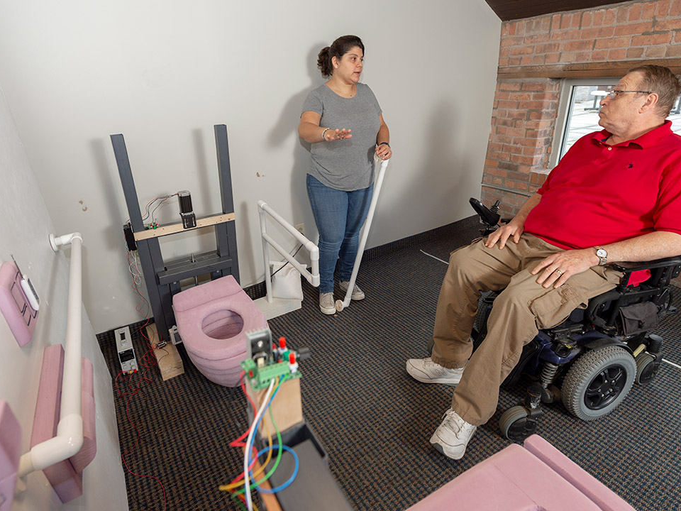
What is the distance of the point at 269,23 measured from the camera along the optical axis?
6.72 feet

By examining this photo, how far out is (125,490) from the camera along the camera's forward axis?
55.0 inches

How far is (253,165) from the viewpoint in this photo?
88.2 inches

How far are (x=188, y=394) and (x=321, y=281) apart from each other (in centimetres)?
91

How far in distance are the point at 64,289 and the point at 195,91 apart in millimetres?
1060

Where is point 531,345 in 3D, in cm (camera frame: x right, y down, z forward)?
(72, 34, 155)

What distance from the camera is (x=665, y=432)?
1.58m

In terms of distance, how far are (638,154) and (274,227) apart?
177cm

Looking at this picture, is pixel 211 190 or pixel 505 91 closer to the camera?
pixel 211 190

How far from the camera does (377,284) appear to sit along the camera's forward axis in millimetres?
2691

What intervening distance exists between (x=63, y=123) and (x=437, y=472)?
1961 mm

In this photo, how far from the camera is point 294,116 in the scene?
2.28m

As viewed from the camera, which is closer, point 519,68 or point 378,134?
point 378,134

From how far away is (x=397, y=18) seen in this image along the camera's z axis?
245 cm

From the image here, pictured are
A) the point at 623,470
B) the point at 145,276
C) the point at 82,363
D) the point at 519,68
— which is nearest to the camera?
the point at 82,363

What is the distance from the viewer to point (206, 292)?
6.21ft

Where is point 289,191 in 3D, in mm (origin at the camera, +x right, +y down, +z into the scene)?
(-294, -370, 2433)

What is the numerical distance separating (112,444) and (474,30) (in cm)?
309

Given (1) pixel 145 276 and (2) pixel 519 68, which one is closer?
(1) pixel 145 276

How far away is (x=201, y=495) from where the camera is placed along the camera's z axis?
4.64 feet

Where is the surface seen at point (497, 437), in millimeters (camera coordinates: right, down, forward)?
(604, 698, 1594)

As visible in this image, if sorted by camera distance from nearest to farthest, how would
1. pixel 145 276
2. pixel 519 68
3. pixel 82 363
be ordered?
1. pixel 82 363
2. pixel 145 276
3. pixel 519 68

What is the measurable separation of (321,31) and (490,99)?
160cm
